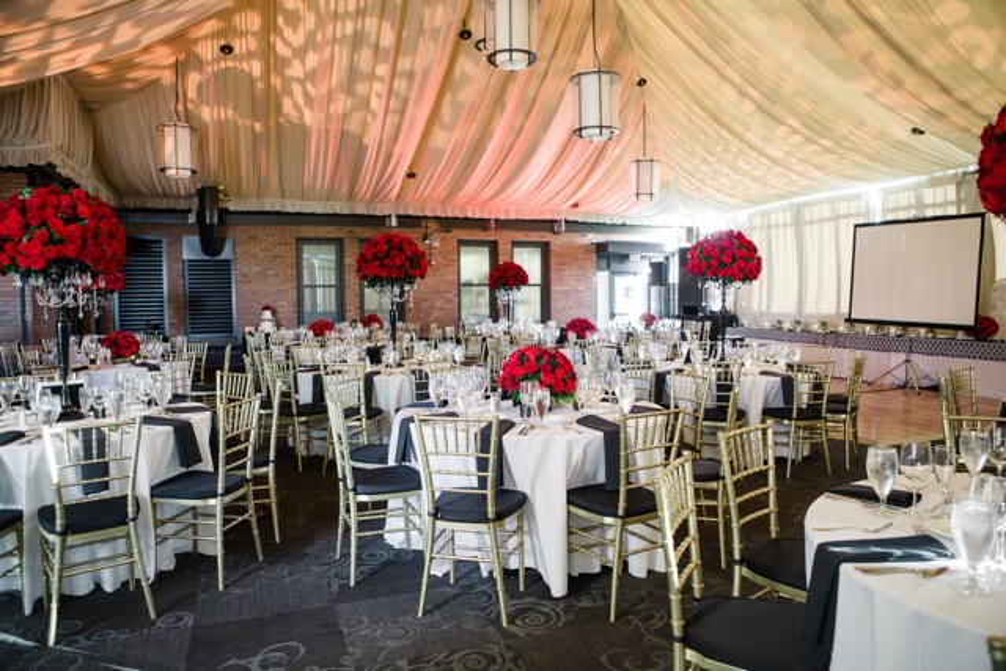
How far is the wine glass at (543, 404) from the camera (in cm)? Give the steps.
Edge pixels: (543, 387), (541, 423)
True size ~ 21.3 cm
Size in the image = sqrt((543 - 541)**2 + (423 - 387)**2) = 36 px
Focal length ~ 680 px
Distance = focal length * true size / size in the image = 680 * 21.3 / 36 = 402.3 cm
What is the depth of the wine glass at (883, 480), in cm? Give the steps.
Edge pixels: (885, 446), (885, 515)
True size ~ 23.2 cm
Size in the image = 515 - 446 = 69 px
Distance = focal length * true size / size in the image = 680 * 23.2 / 69 = 228.6 cm
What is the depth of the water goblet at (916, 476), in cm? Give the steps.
Edge pixels: (914, 440), (914, 509)
True size ~ 24.8 cm
Size in the image = 509 - 440 = 69 px
Distance = focal length * true size / size in the image = 680 * 24.8 / 69 = 244.4 cm
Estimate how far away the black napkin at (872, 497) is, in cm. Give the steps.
Edge pixels: (830, 489), (913, 500)
True size ~ 32.1 cm
Size in the image = sqrt((913 - 830)**2 + (500 - 489)**2) = 84 px
Distance = focal length * true size / size in the image = 680 * 32.1 / 84 = 259.9 cm
